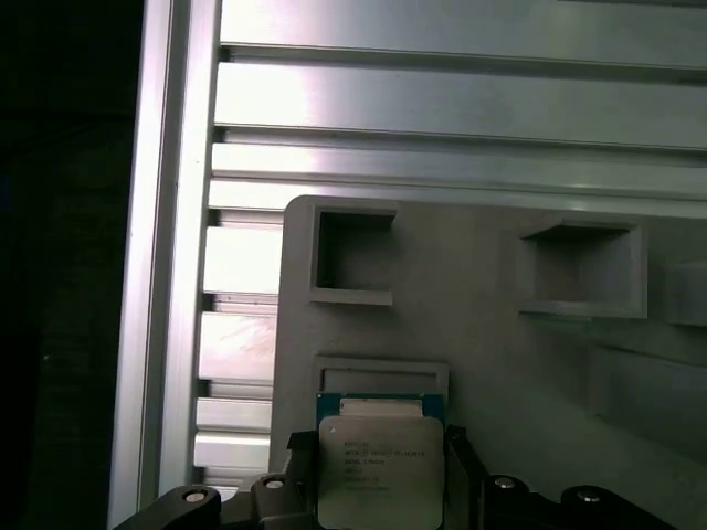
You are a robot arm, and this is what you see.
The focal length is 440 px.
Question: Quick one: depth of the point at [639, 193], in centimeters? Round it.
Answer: roughly 21 centimeters

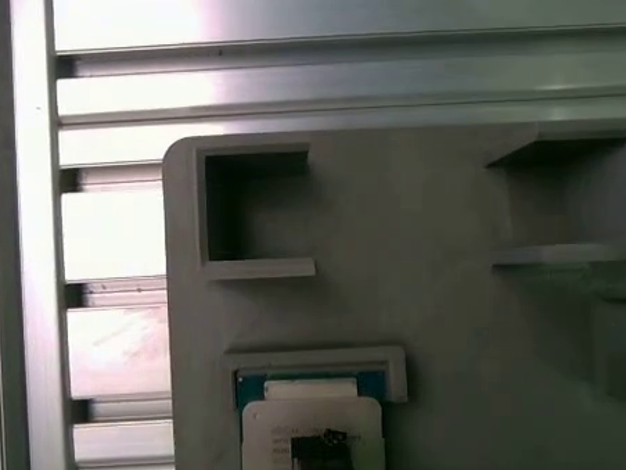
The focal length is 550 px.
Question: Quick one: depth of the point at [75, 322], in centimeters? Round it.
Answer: roughly 18 centimeters

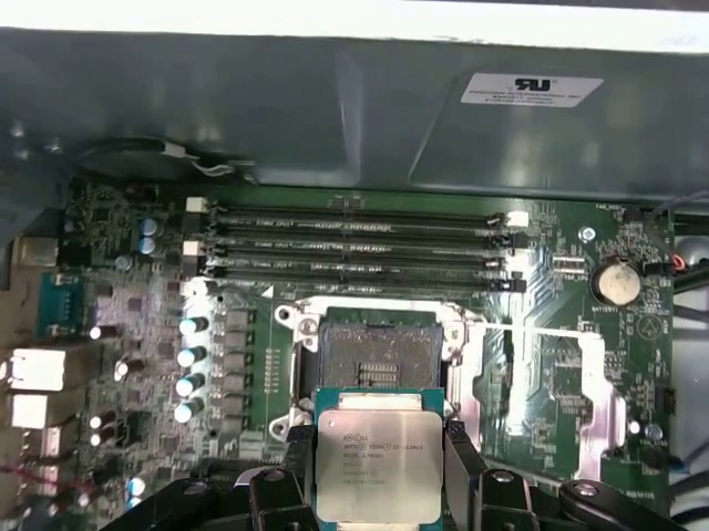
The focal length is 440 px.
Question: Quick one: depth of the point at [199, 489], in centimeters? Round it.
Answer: roughly 10 centimeters

